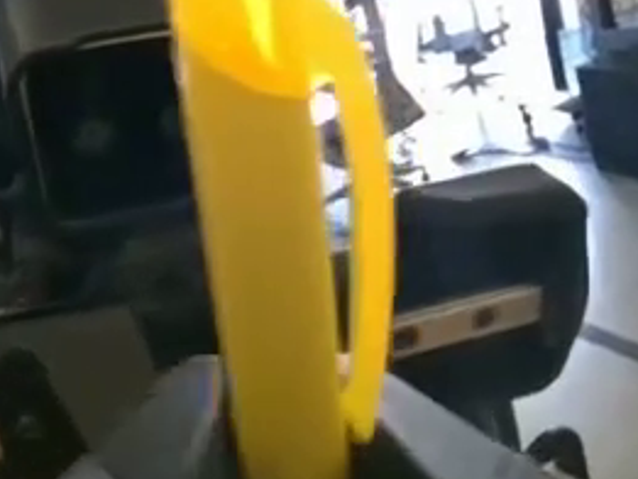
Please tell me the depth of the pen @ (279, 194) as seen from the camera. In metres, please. 0.068 metres
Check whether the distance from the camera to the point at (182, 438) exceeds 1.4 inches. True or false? true
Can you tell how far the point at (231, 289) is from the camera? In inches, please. 2.8 inches
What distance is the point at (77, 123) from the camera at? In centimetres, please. 14.9 centimetres
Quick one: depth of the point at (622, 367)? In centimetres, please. 239.2 centimetres
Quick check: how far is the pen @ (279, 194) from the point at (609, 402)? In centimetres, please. 236.4 centimetres
